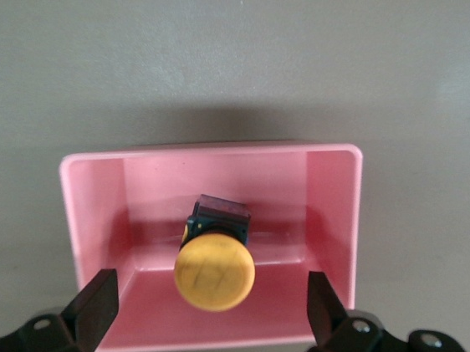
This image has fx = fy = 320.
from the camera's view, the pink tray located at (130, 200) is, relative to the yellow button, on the left.
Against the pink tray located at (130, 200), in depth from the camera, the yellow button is closer.
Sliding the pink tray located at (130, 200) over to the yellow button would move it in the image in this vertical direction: down.
